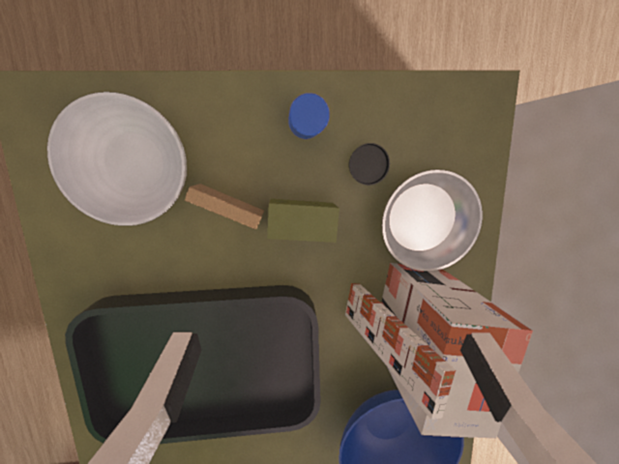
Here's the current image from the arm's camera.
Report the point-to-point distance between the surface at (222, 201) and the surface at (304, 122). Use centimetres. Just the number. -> 12.1
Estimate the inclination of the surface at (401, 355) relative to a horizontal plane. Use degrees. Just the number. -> 77
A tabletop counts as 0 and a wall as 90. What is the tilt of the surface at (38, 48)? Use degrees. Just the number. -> 0
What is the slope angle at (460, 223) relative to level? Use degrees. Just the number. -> 44
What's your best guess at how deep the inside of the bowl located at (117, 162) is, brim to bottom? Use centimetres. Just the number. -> 3.7
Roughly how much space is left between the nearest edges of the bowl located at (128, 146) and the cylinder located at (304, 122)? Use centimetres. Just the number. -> 11.8
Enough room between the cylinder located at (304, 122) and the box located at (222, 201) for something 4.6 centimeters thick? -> Yes.
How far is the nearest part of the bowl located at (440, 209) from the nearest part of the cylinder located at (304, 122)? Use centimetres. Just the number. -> 11.0
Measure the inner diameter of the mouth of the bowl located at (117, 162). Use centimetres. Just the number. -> 13.0
